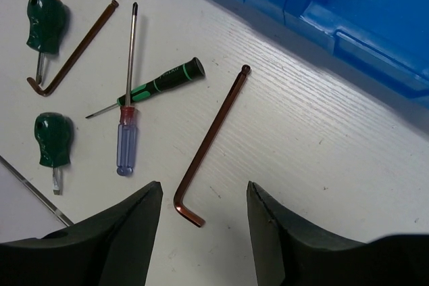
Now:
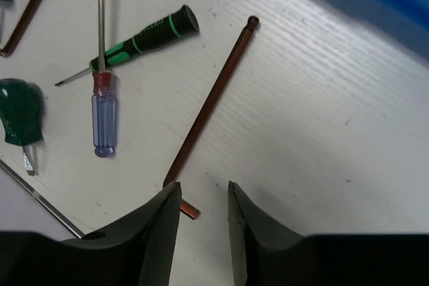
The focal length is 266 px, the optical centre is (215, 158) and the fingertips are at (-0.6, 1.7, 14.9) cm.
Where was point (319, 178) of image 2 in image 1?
[301, 187]
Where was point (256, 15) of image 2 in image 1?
[248, 64]
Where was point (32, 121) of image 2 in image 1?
[63, 147]
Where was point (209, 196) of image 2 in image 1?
[212, 207]
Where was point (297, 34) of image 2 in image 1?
[279, 77]
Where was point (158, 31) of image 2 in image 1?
[174, 75]
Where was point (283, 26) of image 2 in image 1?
[268, 71]
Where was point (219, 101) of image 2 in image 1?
[220, 128]
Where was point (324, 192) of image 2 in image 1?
[306, 198]
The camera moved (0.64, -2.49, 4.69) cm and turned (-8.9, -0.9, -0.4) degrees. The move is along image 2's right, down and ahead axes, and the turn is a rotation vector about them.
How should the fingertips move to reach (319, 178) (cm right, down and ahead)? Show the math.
Same point in image 1: (301, 187)
Lens distortion: small
Corrected for the turn = (301, 187) rotated by (8.9, 0.9, 0.4) degrees = (305, 146)
Parallax in y = 146 − 178 = -32 px
Pixels from centre = 146 − 158 = -12 px
Depth = (focal length × move down − pixels from centre × move ahead) / parallax = (266 × (-2.49) − (-12) × 4.69) / (-32) = (-662.34 − (-56.28)) / (-32) = -606.06 / (-32) = 18.9 cm
Right of the camera = (x − centre x) × depth / focal length = (319 − 215) × 18.9 / 266 = 7.4 cm
Down from the camera = (y − centre y) × depth / focal length = (178 − 158) × 18.9 / 266 = 1.4 cm
Offset = (right, down, depth) − fingertips = (7.4, 1.4, 18.9) − (-0.6, 1.7, 14.9) = (8.0, -0.3, 4.0) cm
Between the fingers? no
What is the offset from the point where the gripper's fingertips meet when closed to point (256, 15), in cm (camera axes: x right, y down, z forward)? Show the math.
Same point in image 1: (248, 64)
Lens distortion: small
Corrected for the turn = (248, 64) rotated by (8.9, 0.9, 0.4) degrees = (256, 14)
Parallax in y = 14 − 15 = -1 px, too small to triangulate
Depth by eye ≈ 18.0 cm
Right of the camera = (x − centre x) × depth / focal length = (256 − 215) × 18.0 / 266 = 2.8 cm
Down from the camera = (y − centre y) × depth / focal length = (15 − 158) × 18.0 / 266 = -9.7 cm
Offset = (right, down, depth) − fingertips = (2.8, -9.7, 18.0) − (-0.6, 1.7, 14.9) = (3.4, -11.4, 3.1) cm
Between the fingers? no
